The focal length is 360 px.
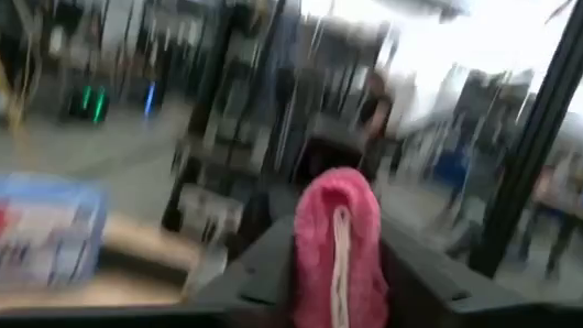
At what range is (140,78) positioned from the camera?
439.2 centimetres

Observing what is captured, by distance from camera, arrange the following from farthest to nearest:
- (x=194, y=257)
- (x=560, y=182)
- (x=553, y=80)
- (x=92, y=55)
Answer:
(x=92, y=55)
(x=560, y=182)
(x=194, y=257)
(x=553, y=80)

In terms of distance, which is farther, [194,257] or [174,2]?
[174,2]

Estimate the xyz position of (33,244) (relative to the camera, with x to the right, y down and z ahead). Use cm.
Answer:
(-33.4, 10.5, 46.1)

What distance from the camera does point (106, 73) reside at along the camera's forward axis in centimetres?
424.5

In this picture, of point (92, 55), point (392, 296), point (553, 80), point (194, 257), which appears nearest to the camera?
point (392, 296)

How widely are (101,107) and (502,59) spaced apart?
14.878ft

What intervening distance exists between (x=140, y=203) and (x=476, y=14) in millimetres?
3744

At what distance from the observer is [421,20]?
374.9cm

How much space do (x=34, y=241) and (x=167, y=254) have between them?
235mm

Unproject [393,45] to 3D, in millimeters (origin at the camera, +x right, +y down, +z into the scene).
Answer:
(1098, -1272, 3808)

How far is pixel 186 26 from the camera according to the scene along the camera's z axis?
4.37 meters

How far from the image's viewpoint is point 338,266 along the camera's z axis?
8.4 centimetres

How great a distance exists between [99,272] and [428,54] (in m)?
3.89

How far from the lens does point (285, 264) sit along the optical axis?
75 mm

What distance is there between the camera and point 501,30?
360.2 centimetres

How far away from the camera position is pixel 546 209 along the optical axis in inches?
139.20

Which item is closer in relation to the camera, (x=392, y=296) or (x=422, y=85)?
(x=392, y=296)

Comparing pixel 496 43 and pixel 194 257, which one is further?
pixel 496 43

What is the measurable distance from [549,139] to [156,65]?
14.913 feet

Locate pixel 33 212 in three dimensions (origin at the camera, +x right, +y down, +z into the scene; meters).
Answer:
(-0.327, 0.062, 0.451)

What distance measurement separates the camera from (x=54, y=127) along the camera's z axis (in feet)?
13.55

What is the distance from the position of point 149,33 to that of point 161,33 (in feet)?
0.45
